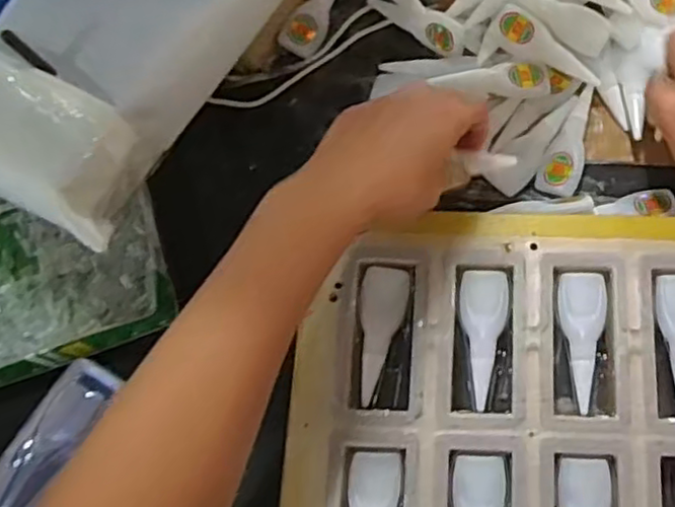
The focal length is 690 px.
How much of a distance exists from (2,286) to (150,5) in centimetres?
25.3

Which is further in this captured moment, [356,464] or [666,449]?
[356,464]

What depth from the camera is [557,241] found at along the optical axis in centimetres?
42.6

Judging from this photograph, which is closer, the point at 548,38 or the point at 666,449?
the point at 666,449

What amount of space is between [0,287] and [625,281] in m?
0.424

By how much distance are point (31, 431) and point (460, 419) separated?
26.8 centimetres

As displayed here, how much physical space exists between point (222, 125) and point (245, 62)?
0.202 feet

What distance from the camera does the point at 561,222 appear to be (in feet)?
1.421

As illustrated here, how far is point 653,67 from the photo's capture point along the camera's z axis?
1.479 ft

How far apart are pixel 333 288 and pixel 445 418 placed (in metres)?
0.107

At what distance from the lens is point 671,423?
379mm

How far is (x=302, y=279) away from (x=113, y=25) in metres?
0.162

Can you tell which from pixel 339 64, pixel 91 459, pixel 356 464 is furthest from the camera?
pixel 339 64

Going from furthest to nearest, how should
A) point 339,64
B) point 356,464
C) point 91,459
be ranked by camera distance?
point 339,64 > point 356,464 > point 91,459

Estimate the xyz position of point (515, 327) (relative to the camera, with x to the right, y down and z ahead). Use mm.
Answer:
(111, 45, 416)

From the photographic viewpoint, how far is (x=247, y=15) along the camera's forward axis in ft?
1.288

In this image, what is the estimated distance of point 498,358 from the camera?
41.8cm

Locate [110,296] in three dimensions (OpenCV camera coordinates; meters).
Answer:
(-0.146, 0.029, 0.506)

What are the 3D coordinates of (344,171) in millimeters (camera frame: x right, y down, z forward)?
(6, -40, 344)

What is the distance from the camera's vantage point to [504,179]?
477 millimetres

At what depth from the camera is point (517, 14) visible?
0.474 metres

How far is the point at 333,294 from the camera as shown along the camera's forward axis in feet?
1.458

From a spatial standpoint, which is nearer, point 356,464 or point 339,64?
point 356,464
